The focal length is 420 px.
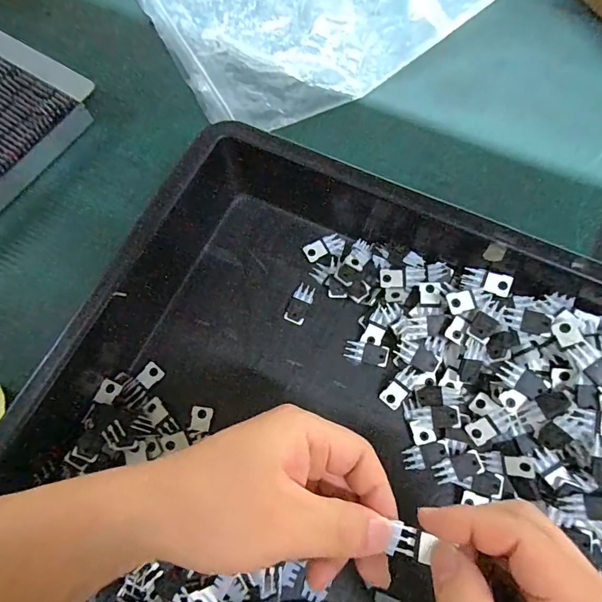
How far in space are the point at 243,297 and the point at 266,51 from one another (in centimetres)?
29.0

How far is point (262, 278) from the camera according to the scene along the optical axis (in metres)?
0.36

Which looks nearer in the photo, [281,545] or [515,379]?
[281,545]

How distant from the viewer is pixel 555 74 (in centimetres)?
44.3

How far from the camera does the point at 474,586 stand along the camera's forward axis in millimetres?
175

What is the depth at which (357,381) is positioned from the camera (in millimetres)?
327

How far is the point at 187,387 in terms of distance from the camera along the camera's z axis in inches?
12.73

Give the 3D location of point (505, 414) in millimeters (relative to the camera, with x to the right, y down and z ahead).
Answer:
(141, 78, 291)

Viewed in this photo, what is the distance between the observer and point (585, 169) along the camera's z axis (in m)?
0.40

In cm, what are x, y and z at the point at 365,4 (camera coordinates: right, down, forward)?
(7.0, -32.1, 45.6)

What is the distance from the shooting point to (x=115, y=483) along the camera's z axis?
0.19 meters

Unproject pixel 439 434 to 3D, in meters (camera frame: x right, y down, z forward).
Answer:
(0.101, 0.098, 0.308)

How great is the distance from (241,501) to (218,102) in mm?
370

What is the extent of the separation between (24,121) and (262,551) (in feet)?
1.38

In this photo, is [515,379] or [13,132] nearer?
[515,379]

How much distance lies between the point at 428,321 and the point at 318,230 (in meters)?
0.12

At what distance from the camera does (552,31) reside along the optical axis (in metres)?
0.46

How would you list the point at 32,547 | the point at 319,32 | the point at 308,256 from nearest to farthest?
the point at 32,547, the point at 308,256, the point at 319,32

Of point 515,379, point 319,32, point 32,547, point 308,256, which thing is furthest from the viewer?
point 319,32

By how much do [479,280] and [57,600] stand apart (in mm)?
310

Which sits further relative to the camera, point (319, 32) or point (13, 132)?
point (319, 32)

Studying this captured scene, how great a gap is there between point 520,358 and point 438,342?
5.6 cm

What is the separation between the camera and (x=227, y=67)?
1.440ft
